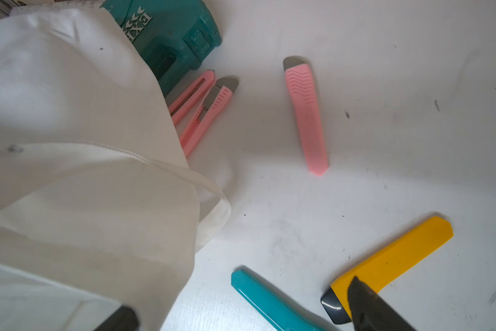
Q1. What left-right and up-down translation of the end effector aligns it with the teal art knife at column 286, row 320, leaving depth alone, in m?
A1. right by 0.039, down by 0.148

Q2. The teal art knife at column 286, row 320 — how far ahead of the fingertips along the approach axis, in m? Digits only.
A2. 0.079

